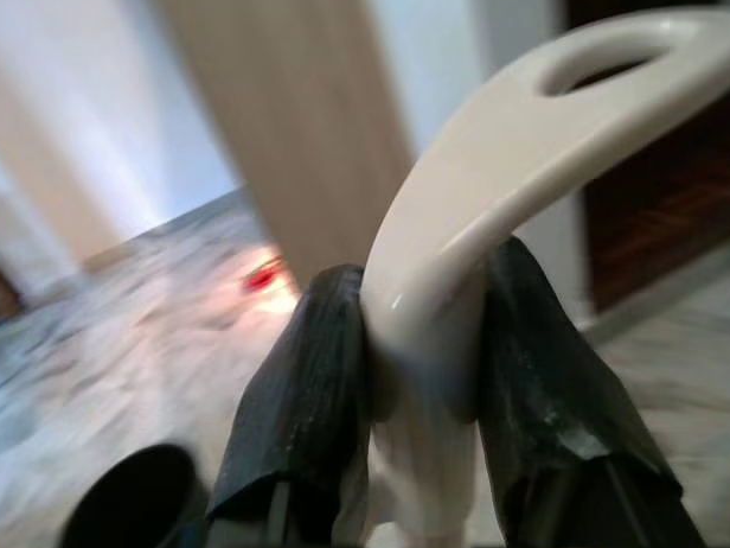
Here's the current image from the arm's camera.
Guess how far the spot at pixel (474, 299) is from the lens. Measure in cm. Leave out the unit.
6.5
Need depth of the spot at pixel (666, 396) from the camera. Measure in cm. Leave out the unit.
95.6
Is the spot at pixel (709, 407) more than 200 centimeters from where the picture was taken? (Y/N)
N.
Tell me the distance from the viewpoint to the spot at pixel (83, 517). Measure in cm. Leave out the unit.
90.6
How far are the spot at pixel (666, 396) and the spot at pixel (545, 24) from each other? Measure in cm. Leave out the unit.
75.7
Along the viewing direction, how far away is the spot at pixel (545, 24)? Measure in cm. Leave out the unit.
85.3
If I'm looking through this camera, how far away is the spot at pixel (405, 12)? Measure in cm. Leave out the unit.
90.4
